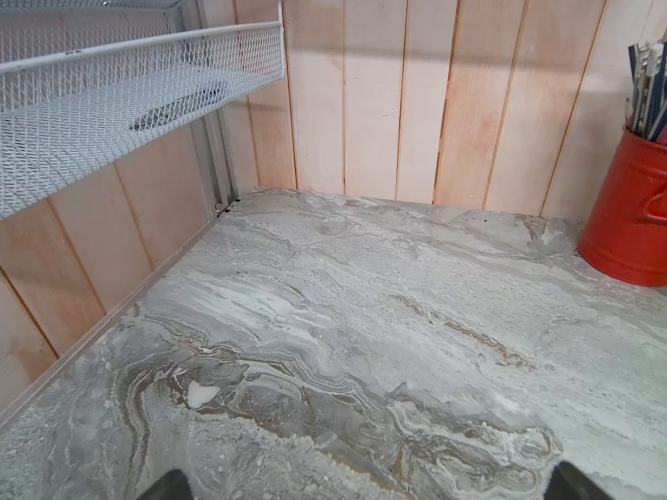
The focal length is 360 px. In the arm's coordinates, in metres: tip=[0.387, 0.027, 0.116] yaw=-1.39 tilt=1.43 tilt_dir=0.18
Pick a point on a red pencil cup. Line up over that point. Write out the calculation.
Red pencil cup: at (666, 190)
Spot straight below the gripper: below the image
Gap right in the image ≈ 0.241 m
Gap up in the image ≈ 0.224 m
Image right, in the arm's axes = (cos(yaw), sin(yaw)) = (cos(-1.39), sin(-1.39)) = (0.180, -0.984)
Image up, in the arm's axes = (-sin(yaw), cos(yaw)) = (0.984, 0.180)
Move = gap right × image right + gap up × image up = 0.241 × (0.180, -0.984) + 0.224 × (0.984, 0.180) = (0.264, -0.197) m
New position = tip + move = (0.387, 0.027) + (0.264, -0.197) = (0.651, -0.170) m
Length of the move = √(0.264² + (-0.197)²) = 0.329 m
Lined up before the move (within 0.02 m)? 0.329 ≥ 0.02, so no
